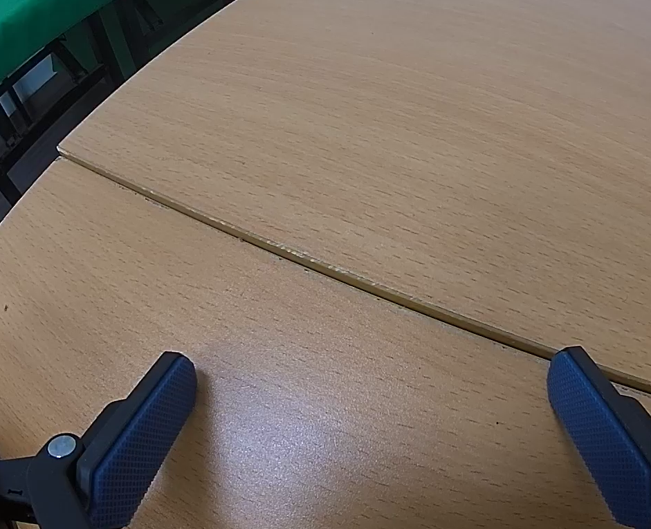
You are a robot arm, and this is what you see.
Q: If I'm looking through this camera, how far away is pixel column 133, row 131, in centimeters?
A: 19.8 centimeters.
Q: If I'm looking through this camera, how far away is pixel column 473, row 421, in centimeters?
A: 11.3 centimeters.
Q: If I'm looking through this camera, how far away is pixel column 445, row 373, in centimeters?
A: 12.2 centimeters.
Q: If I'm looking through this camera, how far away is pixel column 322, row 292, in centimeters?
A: 14.1 centimeters.
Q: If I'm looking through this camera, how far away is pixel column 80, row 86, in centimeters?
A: 75.2 centimeters.
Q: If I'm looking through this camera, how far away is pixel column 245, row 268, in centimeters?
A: 15.0 centimeters.
